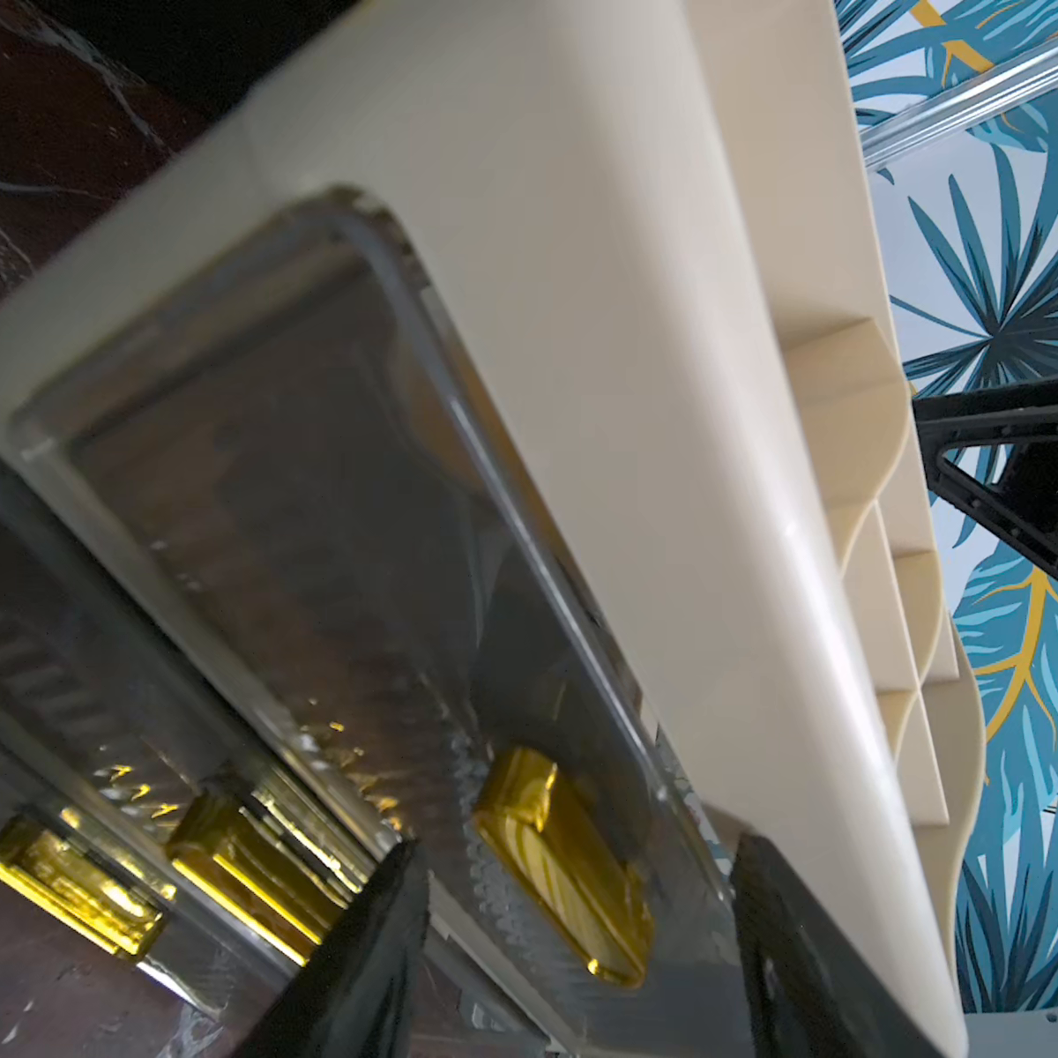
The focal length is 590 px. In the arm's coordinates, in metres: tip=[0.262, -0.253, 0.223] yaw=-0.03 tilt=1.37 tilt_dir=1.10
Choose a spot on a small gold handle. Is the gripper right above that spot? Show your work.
Small gold handle: pixel (537, 828)
Where the gripper would land: (538, 865)
Error right in the image: about -0.006 m
Error up in the image: about 0.005 m
Image right, in the arm's axes = (cos(yaw), sin(yaw)) = (cos(-0.03), sin(-0.03)) = (1.000, -0.030)
Image up, in the arm's axes = (-sin(yaw), cos(yaw)) = (0.030, 1.000)
Move = error right * image right + error up * image up = -0.006 * (1.000, -0.030) + 0.005 * (0.030, 1.000) = (-0.006, 0.005) m
Goal = tip + move = (0.262, -0.253) + (-0.006, 0.005) = (0.256, -0.248) m
Length of the move = sqrt((-0.006)^2 + 0.005^2) = 0.008 m
Lined up (within 0.02 m)? 0.008 < 0.02, so yes
